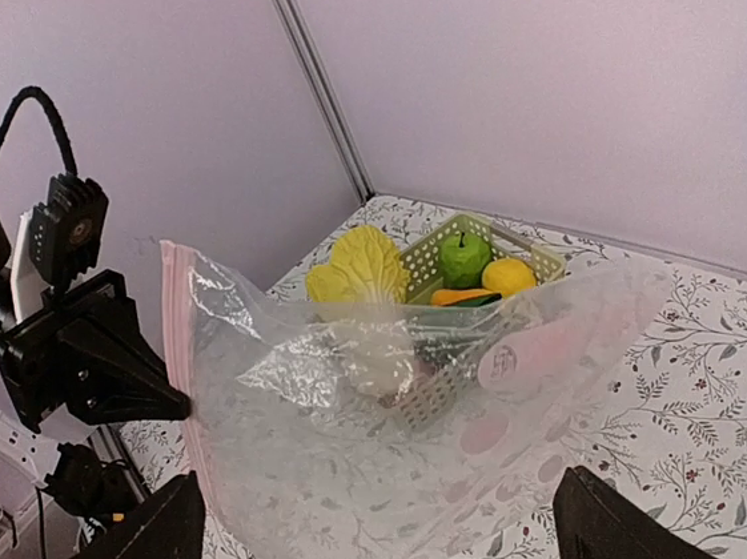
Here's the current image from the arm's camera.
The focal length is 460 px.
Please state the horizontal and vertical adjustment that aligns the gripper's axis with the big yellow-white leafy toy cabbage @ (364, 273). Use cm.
It's 1.0 centimetres to the left and 13.9 centimetres down.

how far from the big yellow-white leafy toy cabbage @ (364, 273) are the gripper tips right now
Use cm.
42.8 centimetres, roughly.

